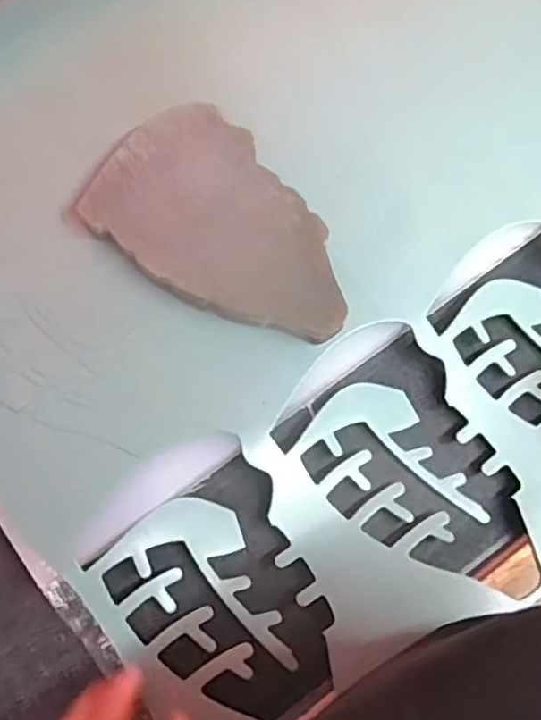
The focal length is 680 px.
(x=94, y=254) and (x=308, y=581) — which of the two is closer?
(x=308, y=581)

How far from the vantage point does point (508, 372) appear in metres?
0.463

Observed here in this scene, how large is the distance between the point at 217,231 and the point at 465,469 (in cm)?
22.6

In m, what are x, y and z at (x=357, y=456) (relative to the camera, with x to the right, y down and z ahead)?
(0.057, 0.063, 0.441)

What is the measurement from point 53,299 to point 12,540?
157 mm

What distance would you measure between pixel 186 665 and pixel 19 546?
12.2cm

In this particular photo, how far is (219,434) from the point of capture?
433 mm

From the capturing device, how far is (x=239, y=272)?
436mm

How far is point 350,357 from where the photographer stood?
17.77 inches

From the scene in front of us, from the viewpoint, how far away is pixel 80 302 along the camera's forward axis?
1.502 ft

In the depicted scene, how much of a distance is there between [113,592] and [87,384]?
131mm

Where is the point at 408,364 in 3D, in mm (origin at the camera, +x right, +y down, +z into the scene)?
(94, 3, 463)

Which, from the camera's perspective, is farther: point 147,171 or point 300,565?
point 147,171

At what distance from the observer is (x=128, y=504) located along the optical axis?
0.421 metres

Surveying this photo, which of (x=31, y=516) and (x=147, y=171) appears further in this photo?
(x=147, y=171)

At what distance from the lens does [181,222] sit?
0.451m

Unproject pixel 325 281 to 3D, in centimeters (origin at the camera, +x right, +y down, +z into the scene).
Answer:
(3.5, -5.0, 43.5)

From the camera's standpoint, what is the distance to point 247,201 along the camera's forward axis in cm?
45.2

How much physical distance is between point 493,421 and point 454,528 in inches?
3.00

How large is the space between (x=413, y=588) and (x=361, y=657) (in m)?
0.051

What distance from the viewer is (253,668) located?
0.395m
